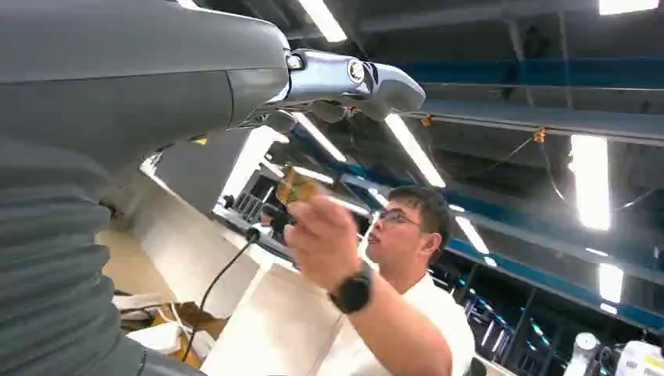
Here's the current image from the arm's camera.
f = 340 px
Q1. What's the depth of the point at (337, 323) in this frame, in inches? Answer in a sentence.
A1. The distance from the camera to the point at (337, 323) is 21.4 in.

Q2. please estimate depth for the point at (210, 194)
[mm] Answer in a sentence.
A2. The point at (210, 194) is at a depth of 560 mm.

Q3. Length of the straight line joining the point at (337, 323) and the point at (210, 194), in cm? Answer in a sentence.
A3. A straight line from the point at (337, 323) to the point at (210, 194) would be 29.4 cm long.

